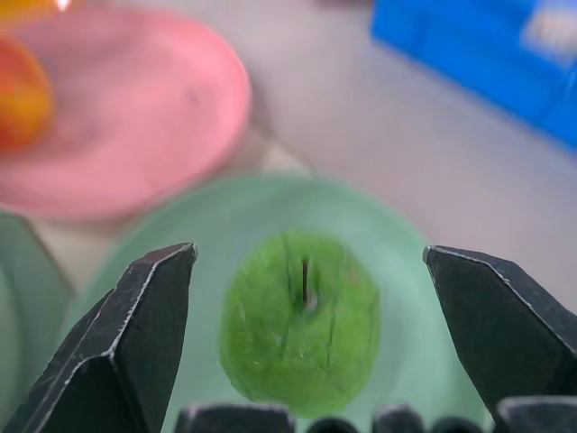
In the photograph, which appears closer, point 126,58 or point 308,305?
point 308,305

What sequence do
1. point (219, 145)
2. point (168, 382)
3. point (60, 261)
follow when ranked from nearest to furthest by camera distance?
1. point (168, 382)
2. point (60, 261)
3. point (219, 145)

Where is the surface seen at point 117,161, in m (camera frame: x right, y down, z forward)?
(-0.107, -0.036, 0.228)

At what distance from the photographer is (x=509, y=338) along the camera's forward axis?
70 mm

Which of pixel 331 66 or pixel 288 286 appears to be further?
pixel 331 66

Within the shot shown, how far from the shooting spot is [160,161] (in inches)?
9.12

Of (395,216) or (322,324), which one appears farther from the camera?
(395,216)

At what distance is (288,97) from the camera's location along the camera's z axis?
0.977ft

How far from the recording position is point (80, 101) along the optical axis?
0.254m

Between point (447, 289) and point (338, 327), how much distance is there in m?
0.047

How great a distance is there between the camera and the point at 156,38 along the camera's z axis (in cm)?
29.3

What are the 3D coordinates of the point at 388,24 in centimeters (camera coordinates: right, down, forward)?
(10.0, -18.5, 34.2)

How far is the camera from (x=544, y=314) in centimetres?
6.3

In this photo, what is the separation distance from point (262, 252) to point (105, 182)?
128 mm

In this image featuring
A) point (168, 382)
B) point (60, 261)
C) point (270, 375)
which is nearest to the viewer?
point (168, 382)

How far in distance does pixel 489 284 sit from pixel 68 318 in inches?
7.24

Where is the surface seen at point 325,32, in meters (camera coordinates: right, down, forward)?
(0.041, -0.188, 0.362)

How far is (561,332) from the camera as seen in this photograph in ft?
0.197

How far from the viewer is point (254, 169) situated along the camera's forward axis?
0.811ft

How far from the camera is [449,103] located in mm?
332

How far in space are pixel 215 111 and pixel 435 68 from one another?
0.704 feet

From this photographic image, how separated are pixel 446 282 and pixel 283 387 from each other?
0.065 m
